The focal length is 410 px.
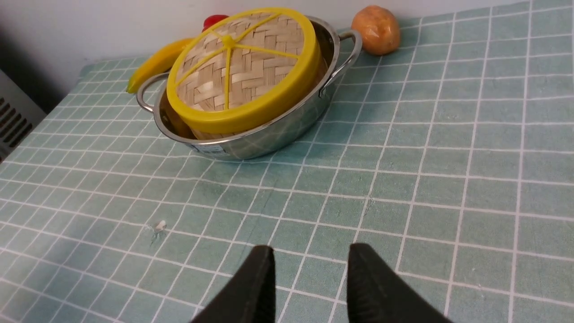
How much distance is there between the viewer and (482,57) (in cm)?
53.0

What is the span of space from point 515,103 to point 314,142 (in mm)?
238

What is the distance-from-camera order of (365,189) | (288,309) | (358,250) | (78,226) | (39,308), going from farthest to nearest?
(78,226)
(39,308)
(365,189)
(288,309)
(358,250)

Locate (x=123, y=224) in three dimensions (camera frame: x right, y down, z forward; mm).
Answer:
(-237, 77, 559)

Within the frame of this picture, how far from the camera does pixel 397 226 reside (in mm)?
412

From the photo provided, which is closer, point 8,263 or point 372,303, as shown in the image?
point 372,303

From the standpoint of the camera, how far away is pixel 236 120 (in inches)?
19.52

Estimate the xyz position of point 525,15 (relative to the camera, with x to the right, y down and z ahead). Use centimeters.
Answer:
(31.1, -20.8, 55.2)

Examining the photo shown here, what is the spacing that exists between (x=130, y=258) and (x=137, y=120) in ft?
1.024

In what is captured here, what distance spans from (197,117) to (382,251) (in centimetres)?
28.0

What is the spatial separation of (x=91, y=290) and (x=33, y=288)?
4.12 inches

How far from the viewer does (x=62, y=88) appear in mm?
1082

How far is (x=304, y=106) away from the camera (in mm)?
491

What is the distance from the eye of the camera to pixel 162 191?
22.74 inches

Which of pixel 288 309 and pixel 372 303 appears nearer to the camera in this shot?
pixel 372 303

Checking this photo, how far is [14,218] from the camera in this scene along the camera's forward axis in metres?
0.664

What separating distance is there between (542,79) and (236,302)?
19.87 inches

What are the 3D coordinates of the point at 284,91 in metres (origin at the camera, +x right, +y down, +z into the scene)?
(-0.013, -0.093, 0.489)

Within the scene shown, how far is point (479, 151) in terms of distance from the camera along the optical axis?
0.437 metres

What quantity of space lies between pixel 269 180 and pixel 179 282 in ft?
0.528

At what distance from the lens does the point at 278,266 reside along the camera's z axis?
429 mm

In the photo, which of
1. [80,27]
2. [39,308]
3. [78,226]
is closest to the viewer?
[39,308]

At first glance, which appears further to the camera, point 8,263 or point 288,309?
point 8,263
